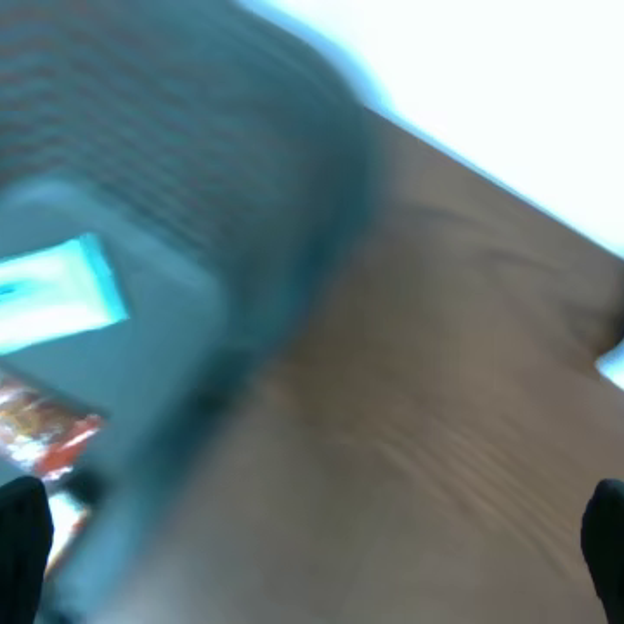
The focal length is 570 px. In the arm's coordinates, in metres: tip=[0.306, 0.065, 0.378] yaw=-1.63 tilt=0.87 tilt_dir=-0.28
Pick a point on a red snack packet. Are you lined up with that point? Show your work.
Red snack packet: pixel (6, 416)
Going straight down, the gripper lands at: (186, 532)
Gap right in the picture: about -0.138 m
Gap up in the picture: about 0.076 m
Picture right, in the arm's axes = (cos(yaw), sin(yaw)) = (cos(-1.63), sin(-1.63)) = (-0.059, -0.998)
Picture up, in the arm's axes = (-sin(yaw), cos(yaw)) = (0.998, -0.059)
Move = gap right * picture right + gap up * picture up = -0.138 * (-0.059, -0.998) + 0.076 * (0.998, -0.059) = (0.084, 0.133) m
Target = tip + move = (0.306, 0.065) + (0.084, 0.133) = (0.390, 0.198) m
Length of the move = sqrt(0.084^2 + 0.133^2) = 0.157 m
Lined up (within 0.02 m)? 0.157 >= 0.02, so no
